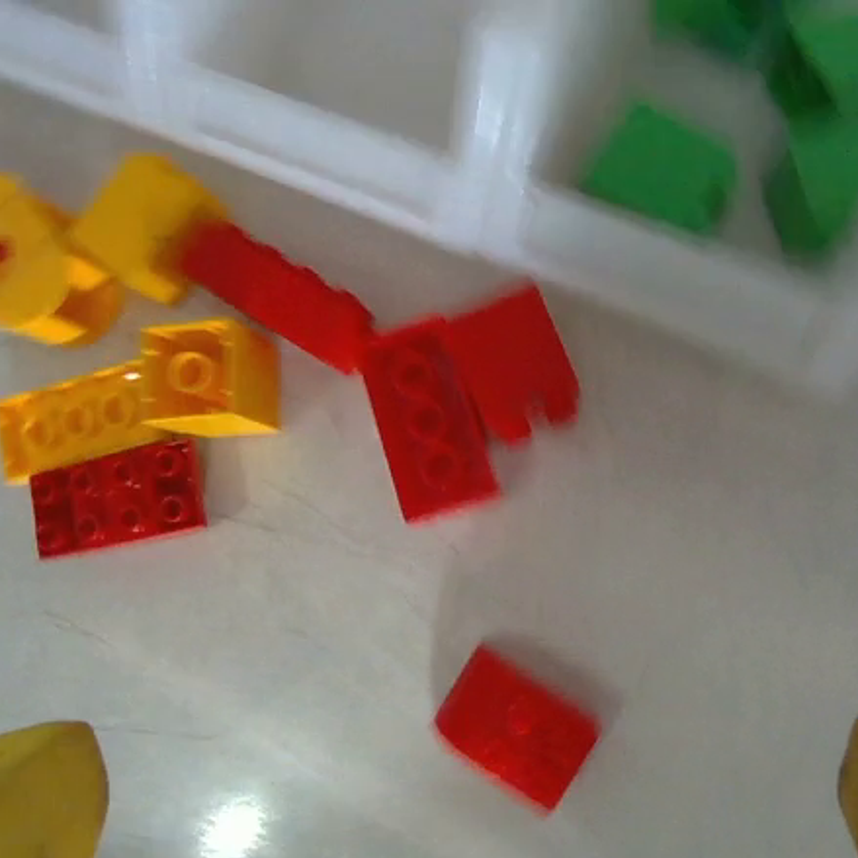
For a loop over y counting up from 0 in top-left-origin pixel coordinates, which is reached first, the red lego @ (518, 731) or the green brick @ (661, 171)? The green brick.
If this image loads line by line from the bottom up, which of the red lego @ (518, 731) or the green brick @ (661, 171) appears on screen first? The red lego.
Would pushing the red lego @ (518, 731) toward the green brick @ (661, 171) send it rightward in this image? Yes.
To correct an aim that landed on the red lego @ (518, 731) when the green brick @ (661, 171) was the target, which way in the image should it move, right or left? Right.
